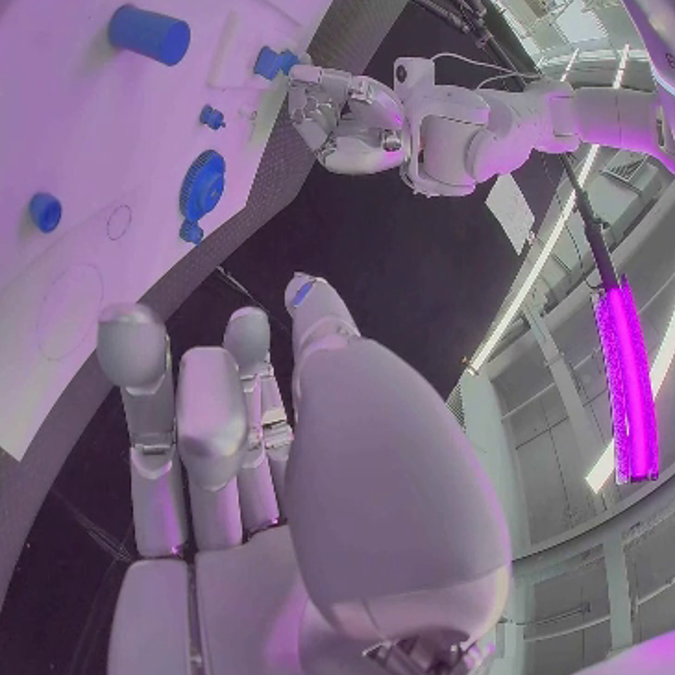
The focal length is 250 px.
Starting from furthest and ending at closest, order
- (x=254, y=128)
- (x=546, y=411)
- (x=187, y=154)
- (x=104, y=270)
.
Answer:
(x=546, y=411), (x=254, y=128), (x=187, y=154), (x=104, y=270)

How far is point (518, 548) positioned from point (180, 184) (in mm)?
2602

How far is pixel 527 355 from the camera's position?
2.440m

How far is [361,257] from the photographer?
3.411ft

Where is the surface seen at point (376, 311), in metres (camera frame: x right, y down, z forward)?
(0.172, -0.093, 1.104)

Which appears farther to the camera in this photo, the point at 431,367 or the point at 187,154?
the point at 431,367

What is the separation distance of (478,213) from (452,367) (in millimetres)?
603

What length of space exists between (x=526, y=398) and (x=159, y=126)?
10.515 feet

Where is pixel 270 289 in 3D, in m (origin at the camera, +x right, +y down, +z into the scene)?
(-0.280, -0.166, 1.029)

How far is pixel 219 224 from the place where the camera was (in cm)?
33.0

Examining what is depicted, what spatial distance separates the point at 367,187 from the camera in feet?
3.148

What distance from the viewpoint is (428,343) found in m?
1.147

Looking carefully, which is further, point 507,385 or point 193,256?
point 507,385

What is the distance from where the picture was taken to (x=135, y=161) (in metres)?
0.124

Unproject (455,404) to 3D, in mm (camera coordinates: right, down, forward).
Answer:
(992, 426, 1923)

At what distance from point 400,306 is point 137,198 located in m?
1.047

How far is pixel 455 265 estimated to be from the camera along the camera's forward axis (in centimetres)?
105.3

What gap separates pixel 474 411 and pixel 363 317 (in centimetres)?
159.5

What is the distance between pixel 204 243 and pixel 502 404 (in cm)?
328.7

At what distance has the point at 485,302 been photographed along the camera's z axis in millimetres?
1108

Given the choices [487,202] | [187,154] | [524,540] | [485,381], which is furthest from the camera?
[485,381]

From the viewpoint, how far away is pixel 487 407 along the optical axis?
2292 millimetres

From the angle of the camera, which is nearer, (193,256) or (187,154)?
(187,154)
